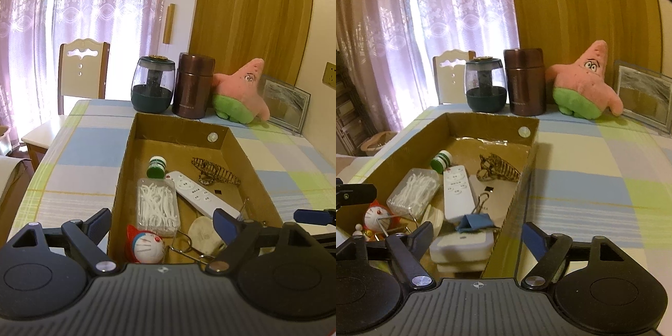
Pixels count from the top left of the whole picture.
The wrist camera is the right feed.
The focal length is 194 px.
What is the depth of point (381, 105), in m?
1.717
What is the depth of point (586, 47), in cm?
40.9
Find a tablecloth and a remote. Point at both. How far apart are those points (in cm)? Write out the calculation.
Tablecloth: pixel (595, 185), depth ≈ 27.5 cm
Remote: pixel (456, 193), depth ≈ 26.9 cm
Difference in the image plane ≈ 22.2 cm
Depth difference = 27.5 - 26.9 = 0.6 cm
Total distance = √(difference in the image plane² + depth difference²) = √(22.2² + 0.6²) = 22.2 cm
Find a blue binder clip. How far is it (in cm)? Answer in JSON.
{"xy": [476, 222], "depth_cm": 21.2}
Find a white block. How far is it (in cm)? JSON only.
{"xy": [462, 245], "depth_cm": 17.5}
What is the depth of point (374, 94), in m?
1.645
